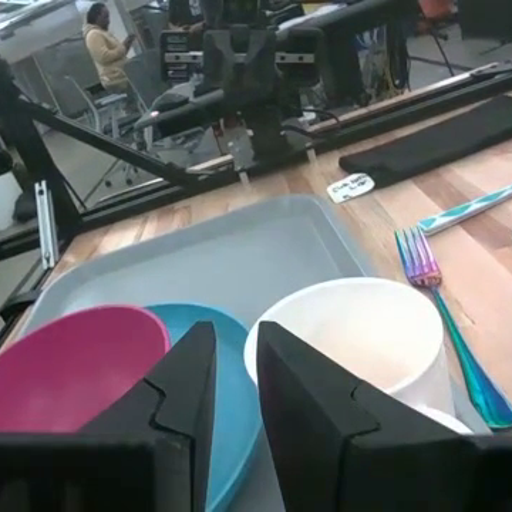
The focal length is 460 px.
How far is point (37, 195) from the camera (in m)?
0.759
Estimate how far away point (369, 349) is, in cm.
23.8
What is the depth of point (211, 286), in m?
0.478
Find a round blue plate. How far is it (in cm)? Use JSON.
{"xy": [238, 417], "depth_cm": 30.3}
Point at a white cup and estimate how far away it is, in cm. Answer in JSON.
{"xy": [367, 320], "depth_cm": 23.7}
